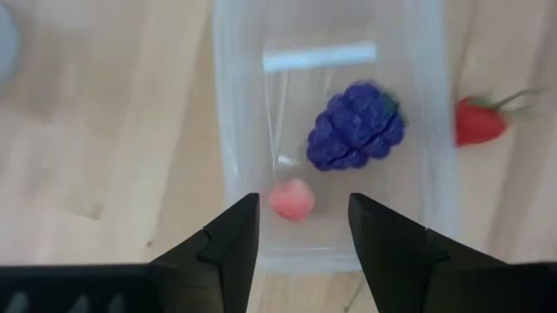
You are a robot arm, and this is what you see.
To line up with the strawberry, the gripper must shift right.
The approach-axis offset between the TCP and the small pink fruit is 0.064 m.
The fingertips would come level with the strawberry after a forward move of 0.070 m.
